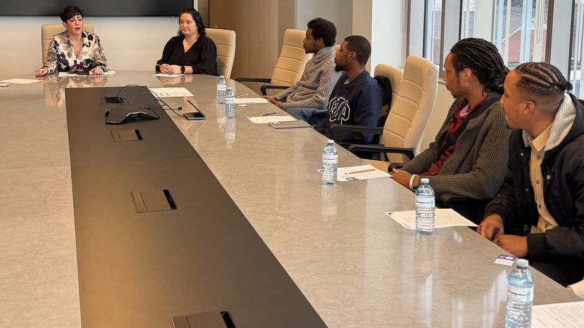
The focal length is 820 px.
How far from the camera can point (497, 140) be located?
3.31m

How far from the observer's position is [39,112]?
15.4 feet

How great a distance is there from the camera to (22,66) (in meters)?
8.86

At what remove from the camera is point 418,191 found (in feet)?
8.04

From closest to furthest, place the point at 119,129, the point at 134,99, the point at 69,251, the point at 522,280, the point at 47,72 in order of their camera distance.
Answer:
1. the point at 522,280
2. the point at 69,251
3. the point at 119,129
4. the point at 134,99
5. the point at 47,72

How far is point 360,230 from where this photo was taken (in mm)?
2492

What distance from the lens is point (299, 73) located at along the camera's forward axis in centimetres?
672

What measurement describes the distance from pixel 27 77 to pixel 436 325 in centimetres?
544

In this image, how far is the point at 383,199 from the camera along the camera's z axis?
2.85m

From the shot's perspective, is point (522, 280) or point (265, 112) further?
point (265, 112)

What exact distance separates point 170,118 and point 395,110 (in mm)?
1292

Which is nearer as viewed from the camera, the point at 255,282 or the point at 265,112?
the point at 255,282

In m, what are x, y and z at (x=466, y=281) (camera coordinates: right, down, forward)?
(0.44, 0.29, 2.08)

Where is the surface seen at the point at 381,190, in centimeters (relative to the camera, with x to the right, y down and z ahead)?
(32, 10, 297)

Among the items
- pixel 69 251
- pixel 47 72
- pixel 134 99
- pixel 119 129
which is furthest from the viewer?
pixel 47 72

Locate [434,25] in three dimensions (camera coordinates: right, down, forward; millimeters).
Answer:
(1283, -1249, 7389)

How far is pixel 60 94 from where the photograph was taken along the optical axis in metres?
5.46

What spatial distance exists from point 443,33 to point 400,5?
638 mm

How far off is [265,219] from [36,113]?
2.49 meters

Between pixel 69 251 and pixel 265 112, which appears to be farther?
pixel 265 112

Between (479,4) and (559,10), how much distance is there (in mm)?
1253

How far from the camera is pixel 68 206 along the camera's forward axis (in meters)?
2.73

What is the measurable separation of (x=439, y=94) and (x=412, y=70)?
2.31 metres
